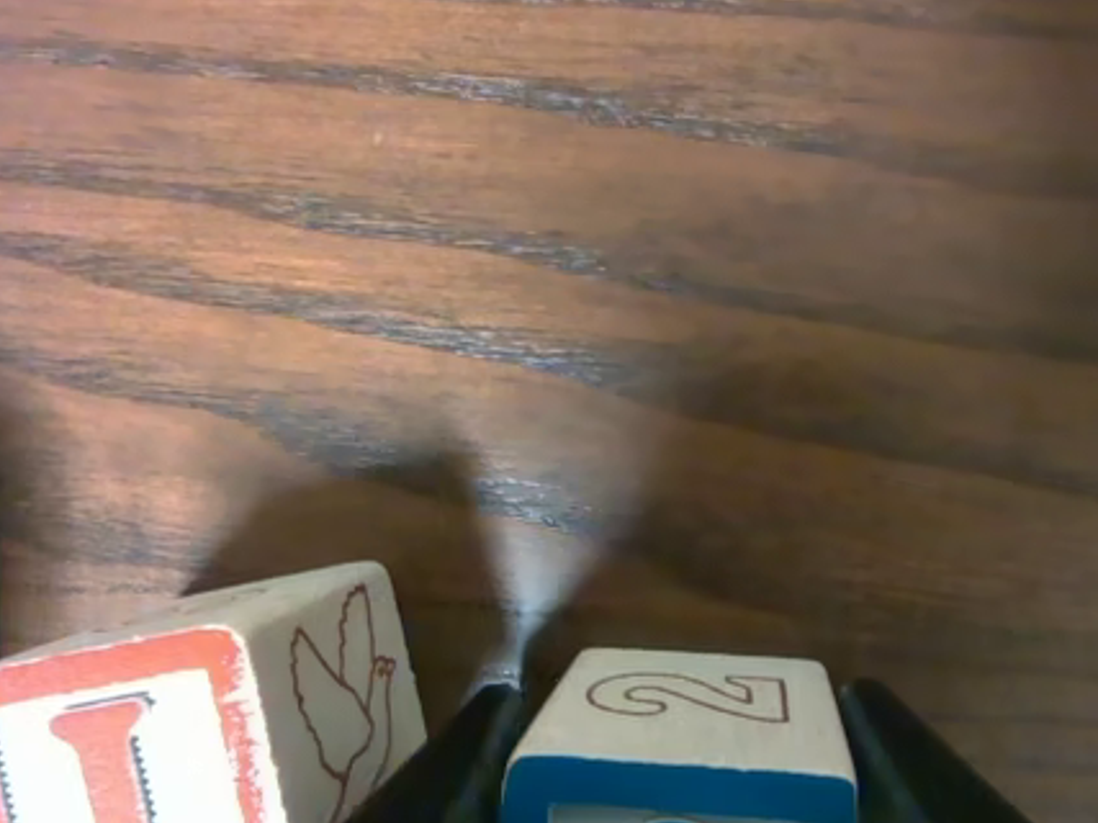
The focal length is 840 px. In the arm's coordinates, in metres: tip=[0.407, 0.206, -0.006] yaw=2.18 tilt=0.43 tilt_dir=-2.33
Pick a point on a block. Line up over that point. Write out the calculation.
Block: at (677, 780)
Where the gripper would land: (671, 747)
Offset right in the picture ≈ 0.003 m
Offset up in the picture ≈ 0.008 m (measured parallel to the ground, though from here the point appears below the landing spot)
Picture right, in the arm's axes = (cos(yaw), sin(yaw)) = (cos(2.18), sin(2.18)) = (-0.572, 0.820)
Picture up, in the arm's axes = (-sin(yaw), cos(yaw)) = (-0.820, -0.572)
Move = offset right · picture right + offset up · picture up = 0.003 · (-0.572, 0.820) + 0.008 · (-0.820, -0.572) = (-0.008, -0.002) m
New position = tip + move = (0.407, 0.206) + (-0.008, -0.002) = (0.399, 0.204) m
Length of the move = √((-0.008)² + (-0.002)²) = 0.008 m
Lined up before moving (within 0.02 m)? 0.008 < 0.02, so yes
